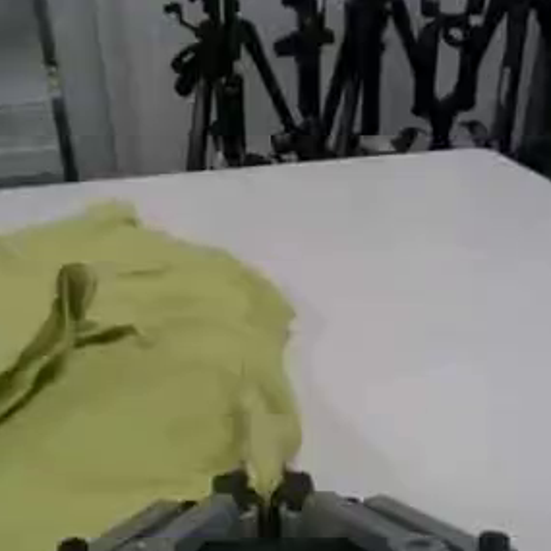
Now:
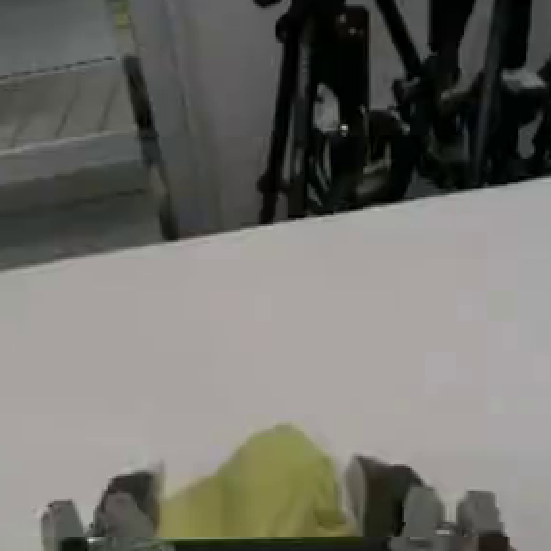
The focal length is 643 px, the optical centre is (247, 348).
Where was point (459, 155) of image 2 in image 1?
hidden
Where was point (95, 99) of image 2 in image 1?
[35, 129]
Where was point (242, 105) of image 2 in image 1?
[165, 154]
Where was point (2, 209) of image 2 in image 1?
out of view
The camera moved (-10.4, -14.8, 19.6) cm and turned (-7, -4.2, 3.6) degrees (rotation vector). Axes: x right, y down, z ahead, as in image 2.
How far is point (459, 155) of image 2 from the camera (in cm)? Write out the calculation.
In image 1: hidden, so can't triangulate
Depth by eye ≈ 93.1 cm
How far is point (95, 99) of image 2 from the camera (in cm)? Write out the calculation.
In image 1: (35, 129)
Lens distortion: small
With the camera's turn undone = (35, 129) rotated by (7, 4.2, -3.6) degrees = (61, 56)
Disparity in y = 56 - 99 = -43 px
Pixels from centre = 56 - 348 = -292 px
Depth = (focal length · move down - pixels from centre · move ahead) / disparity = (643 · (-14.8) - (-292) · 19.6) / (-43) = (-9516.4 - (-5723.2)) / (-43) = -3793.2 / (-43) = 88.2 cm
